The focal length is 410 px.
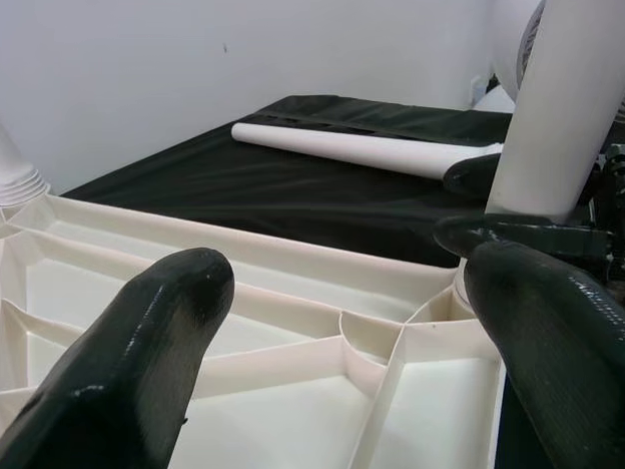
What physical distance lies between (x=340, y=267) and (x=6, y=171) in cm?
34.1

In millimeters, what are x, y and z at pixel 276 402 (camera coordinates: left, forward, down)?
(20, 236, 96)

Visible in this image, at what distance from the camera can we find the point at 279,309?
0.270 m

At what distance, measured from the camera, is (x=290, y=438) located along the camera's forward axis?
0.219 m

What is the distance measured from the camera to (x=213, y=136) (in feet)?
1.957

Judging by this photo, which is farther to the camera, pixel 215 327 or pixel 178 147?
pixel 178 147

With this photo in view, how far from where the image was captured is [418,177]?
1.420 feet

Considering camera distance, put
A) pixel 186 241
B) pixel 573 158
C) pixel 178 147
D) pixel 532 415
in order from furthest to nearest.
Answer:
1. pixel 178 147
2. pixel 186 241
3. pixel 573 158
4. pixel 532 415

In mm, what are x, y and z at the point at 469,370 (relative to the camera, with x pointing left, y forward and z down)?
(-85, 223, 74)

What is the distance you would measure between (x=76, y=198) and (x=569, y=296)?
498mm

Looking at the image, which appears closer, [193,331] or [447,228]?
[193,331]

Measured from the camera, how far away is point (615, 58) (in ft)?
0.488

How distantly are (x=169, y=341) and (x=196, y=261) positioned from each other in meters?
0.024

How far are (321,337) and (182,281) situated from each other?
0.189 m

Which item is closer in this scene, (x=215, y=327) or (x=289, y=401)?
(x=215, y=327)

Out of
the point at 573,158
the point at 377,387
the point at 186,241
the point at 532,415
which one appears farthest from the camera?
the point at 186,241

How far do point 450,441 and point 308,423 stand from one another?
7.3cm

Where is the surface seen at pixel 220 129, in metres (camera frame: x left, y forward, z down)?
(0.139, 0.621, -0.159)

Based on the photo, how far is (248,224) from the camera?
38.8 cm

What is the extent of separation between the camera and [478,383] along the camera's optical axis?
0.711 ft

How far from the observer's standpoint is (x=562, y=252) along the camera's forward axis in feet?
0.579

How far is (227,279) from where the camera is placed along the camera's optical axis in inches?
3.84
